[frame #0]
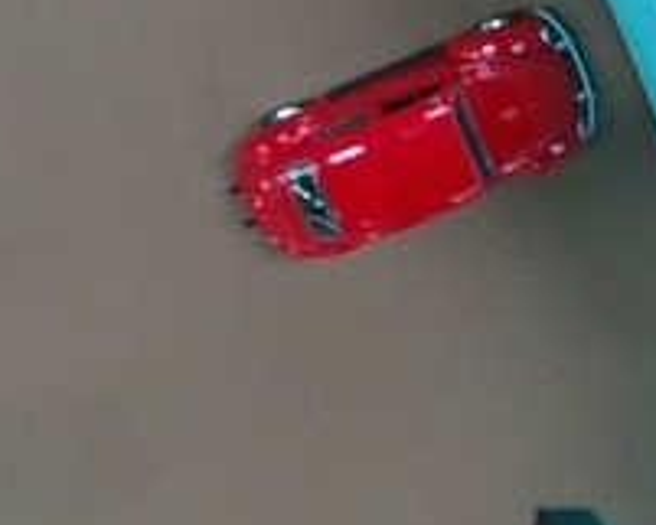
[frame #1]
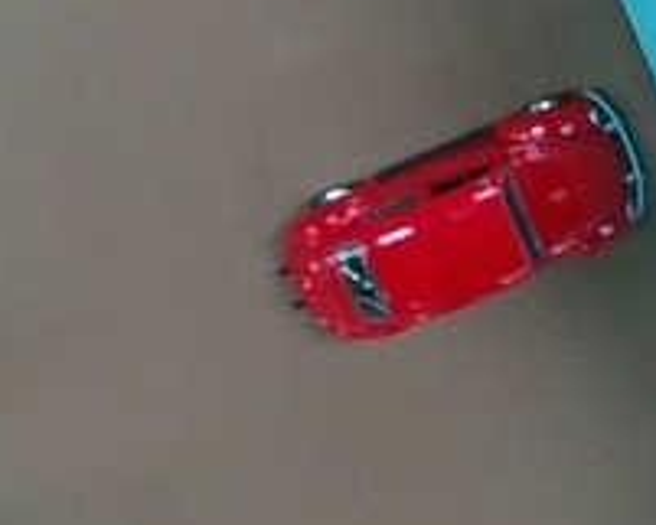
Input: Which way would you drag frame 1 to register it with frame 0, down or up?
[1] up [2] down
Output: 1
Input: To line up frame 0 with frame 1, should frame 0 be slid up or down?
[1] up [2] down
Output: 2
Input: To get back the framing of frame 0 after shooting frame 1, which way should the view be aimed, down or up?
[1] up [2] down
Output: 2
